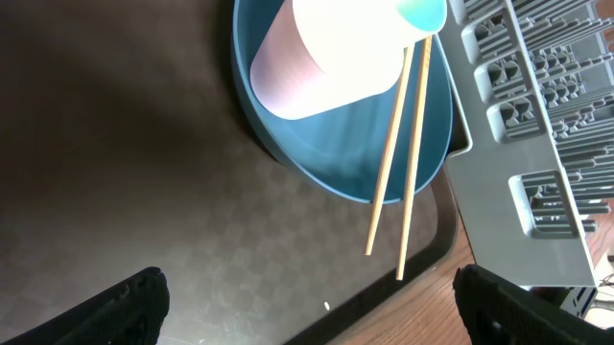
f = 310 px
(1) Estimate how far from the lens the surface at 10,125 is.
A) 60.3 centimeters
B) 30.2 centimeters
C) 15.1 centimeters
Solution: C) 15.1 centimeters
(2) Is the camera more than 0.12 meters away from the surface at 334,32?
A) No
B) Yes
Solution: B) Yes
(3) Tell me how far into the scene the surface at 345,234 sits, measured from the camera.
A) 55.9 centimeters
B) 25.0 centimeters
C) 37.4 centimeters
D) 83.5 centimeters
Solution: B) 25.0 centimeters
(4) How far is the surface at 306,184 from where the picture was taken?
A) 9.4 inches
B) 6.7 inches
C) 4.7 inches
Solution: A) 9.4 inches
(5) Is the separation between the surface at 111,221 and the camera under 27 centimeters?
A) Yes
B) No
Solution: A) Yes
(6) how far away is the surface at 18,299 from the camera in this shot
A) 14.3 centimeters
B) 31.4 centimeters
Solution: A) 14.3 centimeters
